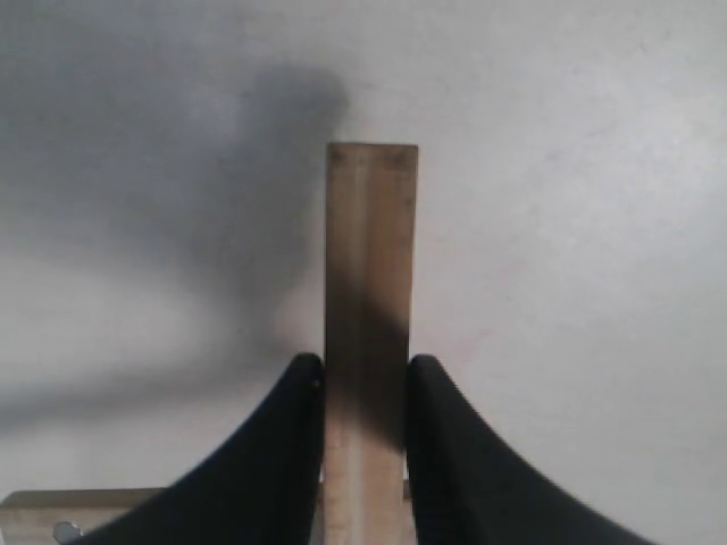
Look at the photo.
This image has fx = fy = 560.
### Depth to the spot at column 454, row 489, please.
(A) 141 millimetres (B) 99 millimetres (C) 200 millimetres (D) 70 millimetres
D

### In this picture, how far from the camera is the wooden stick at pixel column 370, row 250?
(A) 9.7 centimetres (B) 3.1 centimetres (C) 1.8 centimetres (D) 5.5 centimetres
A

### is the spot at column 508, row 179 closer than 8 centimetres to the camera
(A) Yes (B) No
B

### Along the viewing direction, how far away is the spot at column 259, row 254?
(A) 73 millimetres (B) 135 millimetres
B

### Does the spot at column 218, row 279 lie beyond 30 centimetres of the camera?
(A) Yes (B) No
B

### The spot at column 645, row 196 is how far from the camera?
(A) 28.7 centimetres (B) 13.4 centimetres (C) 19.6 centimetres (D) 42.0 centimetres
B

